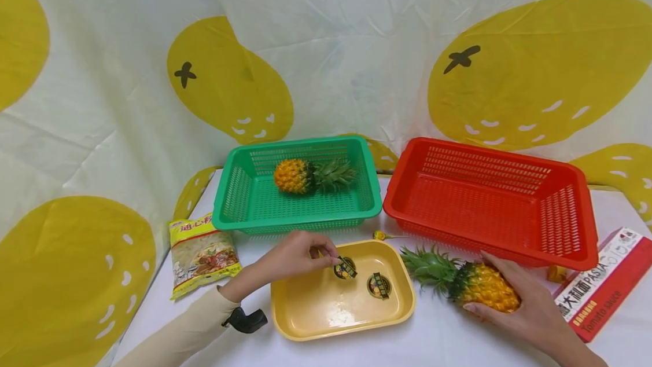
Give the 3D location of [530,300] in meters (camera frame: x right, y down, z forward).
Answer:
(0.291, 0.185, 0.389)

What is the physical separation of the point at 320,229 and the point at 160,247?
365 mm

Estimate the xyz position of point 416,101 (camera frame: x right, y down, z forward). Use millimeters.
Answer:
(188, -188, 567)

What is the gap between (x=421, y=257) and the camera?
50.0cm

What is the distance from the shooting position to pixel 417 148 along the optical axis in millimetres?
650

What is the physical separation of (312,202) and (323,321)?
0.963 ft

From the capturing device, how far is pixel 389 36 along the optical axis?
46.8 centimetres

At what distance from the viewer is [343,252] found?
1.825 ft

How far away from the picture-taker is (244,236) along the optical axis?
626 millimetres

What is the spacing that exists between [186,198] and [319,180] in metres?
0.36

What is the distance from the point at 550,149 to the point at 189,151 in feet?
2.70

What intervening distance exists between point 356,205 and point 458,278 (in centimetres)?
27.9

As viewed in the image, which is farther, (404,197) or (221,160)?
(221,160)

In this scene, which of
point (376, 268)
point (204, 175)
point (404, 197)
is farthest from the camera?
point (204, 175)

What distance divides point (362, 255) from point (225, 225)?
0.949ft

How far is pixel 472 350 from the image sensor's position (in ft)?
1.46

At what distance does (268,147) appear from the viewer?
70.2 centimetres

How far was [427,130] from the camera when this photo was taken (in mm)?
646

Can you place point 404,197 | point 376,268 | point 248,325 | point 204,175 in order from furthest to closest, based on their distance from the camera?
point 204,175, point 404,197, point 376,268, point 248,325

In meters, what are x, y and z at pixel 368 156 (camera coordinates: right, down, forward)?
(0.098, -0.069, 0.628)

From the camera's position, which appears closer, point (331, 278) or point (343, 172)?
point (331, 278)

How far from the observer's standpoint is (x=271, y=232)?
617 millimetres

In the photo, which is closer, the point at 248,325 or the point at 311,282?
the point at 248,325
